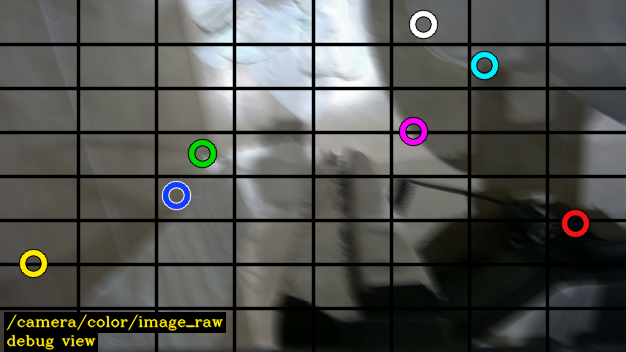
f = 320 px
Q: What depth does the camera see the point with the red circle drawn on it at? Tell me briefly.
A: 44.4 cm.
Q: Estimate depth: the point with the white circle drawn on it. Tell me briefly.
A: Maybe 51.9 cm.
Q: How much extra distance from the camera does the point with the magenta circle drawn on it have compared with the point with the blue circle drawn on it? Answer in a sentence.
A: The point with the magenta circle drawn on it is farther by 14.7 cm.
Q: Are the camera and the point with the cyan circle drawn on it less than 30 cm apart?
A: No.
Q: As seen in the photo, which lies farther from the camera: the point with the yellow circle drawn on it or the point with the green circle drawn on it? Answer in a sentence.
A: That's the point with the green circle drawn on it.
